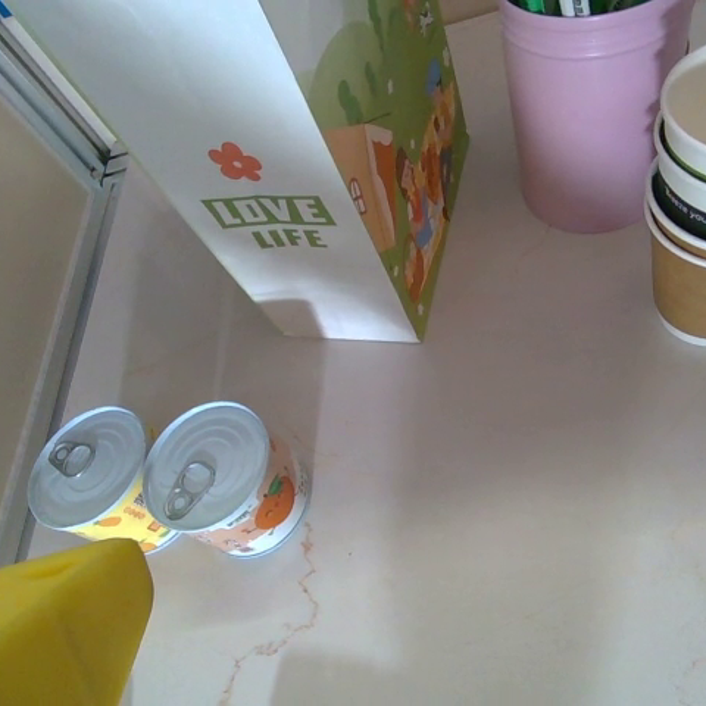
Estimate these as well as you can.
[request] In standard image coordinates, is the x value of the small tin near (227, 484) greater than half the image width?
[reply] No.
[request] If the photo were rotated a quarter turn clockwise, would the small tin near (227, 484) end up nearer the top or bottom?
[reply] Top.
